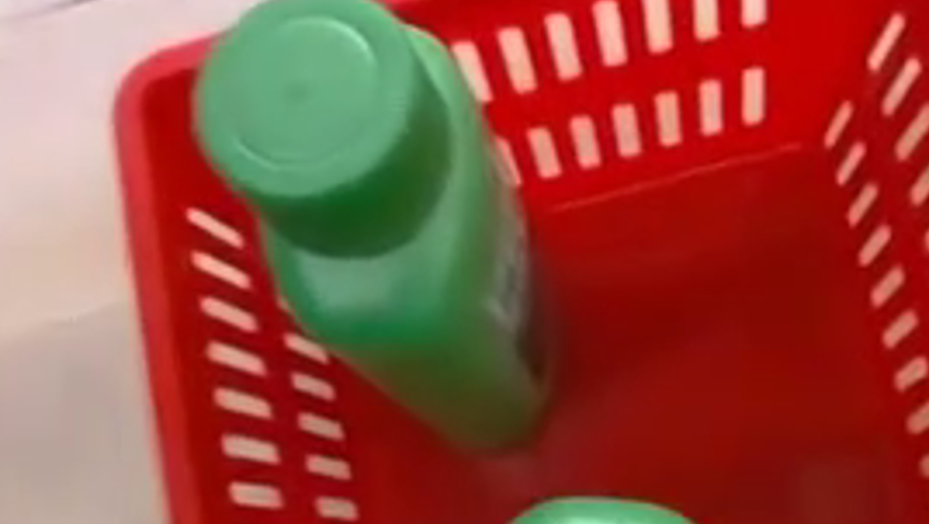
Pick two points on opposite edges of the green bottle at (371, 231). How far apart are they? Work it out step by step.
Physical span ≈ 2.6 cm
Opposite edges: (279, 282), (492, 166)
Span in the image = sqrt((492 - 279)^2 + (282 - 166)^2) = 243 px
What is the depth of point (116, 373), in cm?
21.5
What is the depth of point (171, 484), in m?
0.15
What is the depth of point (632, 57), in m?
0.17
